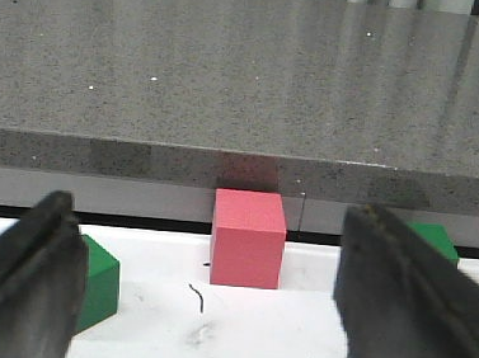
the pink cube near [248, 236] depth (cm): 52.0
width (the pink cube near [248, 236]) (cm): 6.2
